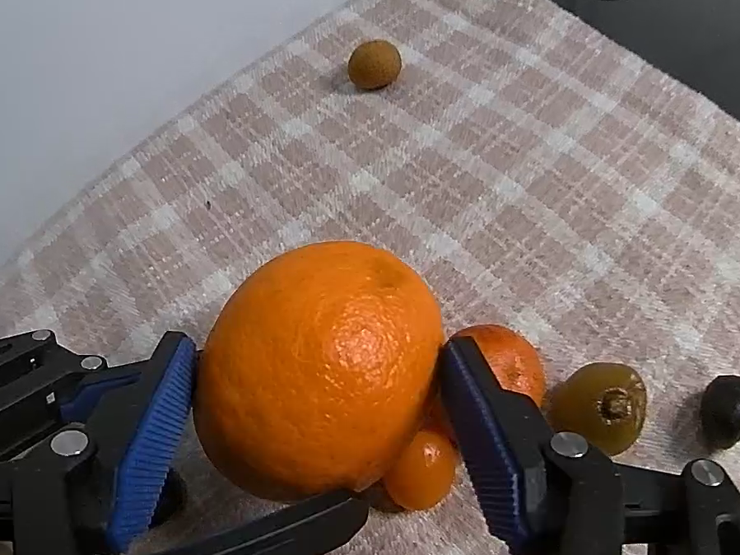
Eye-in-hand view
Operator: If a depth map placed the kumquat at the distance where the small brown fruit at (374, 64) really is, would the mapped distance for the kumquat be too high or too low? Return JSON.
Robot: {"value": "too high"}
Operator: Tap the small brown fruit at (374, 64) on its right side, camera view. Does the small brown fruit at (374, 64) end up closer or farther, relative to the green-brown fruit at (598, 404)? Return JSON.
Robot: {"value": "farther"}
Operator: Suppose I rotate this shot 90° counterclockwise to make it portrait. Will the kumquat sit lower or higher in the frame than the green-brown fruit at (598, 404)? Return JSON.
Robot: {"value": "lower"}
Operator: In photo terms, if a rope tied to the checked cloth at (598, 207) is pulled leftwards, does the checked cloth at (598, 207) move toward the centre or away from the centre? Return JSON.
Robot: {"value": "toward the centre"}
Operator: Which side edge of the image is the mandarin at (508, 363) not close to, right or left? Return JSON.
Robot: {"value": "left"}
